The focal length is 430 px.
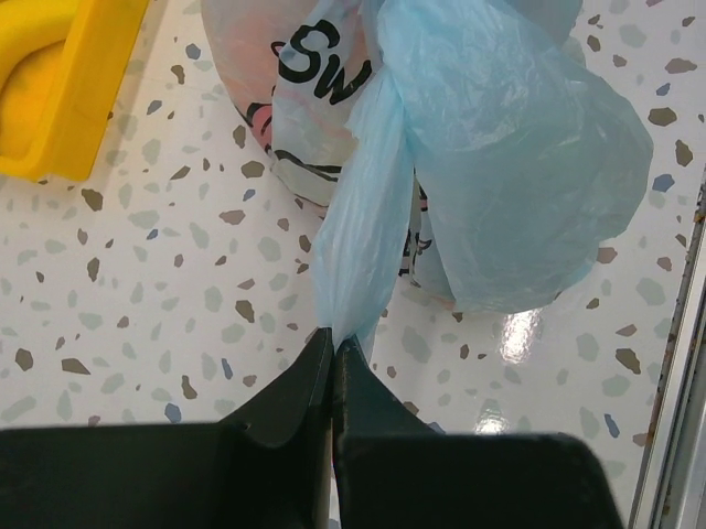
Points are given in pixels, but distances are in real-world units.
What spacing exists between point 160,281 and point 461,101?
0.940 ft

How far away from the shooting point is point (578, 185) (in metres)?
0.16

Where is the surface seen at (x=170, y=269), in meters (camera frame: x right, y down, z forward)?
(-0.150, 0.001, 0.338)

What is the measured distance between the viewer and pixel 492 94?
13.1 centimetres

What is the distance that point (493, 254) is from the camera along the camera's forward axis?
0.580 ft

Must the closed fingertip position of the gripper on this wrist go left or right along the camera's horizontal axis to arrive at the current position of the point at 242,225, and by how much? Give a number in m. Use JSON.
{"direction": "left", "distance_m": 0.084}

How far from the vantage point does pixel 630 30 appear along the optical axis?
0.32 metres

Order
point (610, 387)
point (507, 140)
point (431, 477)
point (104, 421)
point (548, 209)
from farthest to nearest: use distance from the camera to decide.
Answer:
point (104, 421) → point (610, 387) → point (548, 209) → point (507, 140) → point (431, 477)

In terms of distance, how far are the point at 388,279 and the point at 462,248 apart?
0.160 feet

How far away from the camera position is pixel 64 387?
33.6 cm

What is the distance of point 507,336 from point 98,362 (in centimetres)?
31.3

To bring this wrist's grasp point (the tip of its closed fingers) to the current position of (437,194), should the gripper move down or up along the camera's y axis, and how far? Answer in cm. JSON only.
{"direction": "up", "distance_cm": 5.0}

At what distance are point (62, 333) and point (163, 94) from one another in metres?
0.21

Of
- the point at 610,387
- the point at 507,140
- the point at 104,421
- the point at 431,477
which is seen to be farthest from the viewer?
the point at 104,421

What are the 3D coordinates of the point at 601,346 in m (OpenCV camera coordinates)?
(0.167, 0.054, 0.295)

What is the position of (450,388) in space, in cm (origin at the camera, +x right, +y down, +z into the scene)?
(6.4, 8.5, 30.3)

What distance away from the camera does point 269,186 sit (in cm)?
33.6

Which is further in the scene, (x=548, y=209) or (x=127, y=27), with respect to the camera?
(x=127, y=27)

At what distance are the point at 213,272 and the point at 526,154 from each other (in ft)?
0.85

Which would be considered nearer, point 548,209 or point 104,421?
point 548,209

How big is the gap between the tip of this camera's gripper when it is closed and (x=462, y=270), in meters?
0.07

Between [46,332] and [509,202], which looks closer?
[509,202]

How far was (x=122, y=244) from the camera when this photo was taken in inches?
13.57

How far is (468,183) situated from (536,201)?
0.03 metres

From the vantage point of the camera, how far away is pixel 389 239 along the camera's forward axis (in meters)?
0.14

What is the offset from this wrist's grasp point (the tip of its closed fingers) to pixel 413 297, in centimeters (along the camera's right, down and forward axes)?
(4.7, -0.3, 16.5)

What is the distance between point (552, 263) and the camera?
18.5 centimetres
